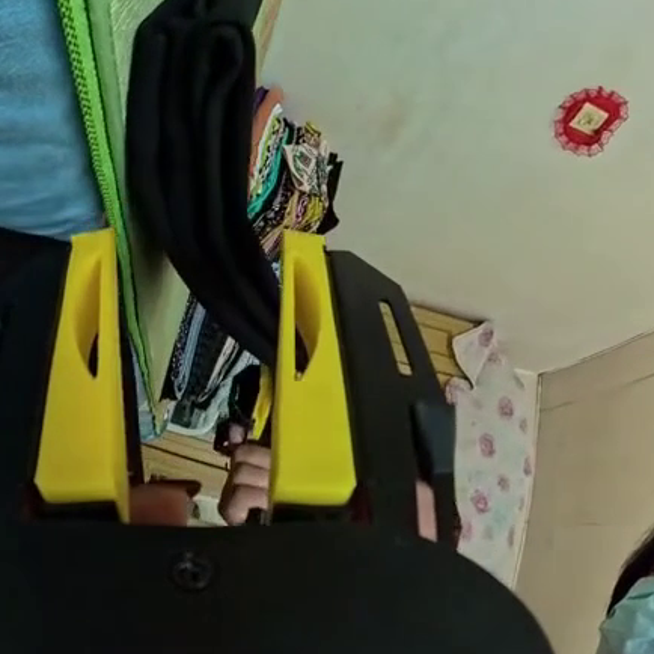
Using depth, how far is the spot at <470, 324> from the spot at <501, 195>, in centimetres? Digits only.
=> 129
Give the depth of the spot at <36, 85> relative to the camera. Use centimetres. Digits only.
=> 13
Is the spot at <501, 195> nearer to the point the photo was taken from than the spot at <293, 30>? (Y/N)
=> N.
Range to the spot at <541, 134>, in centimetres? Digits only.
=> 149
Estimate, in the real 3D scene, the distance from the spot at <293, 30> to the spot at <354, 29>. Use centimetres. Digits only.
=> 21
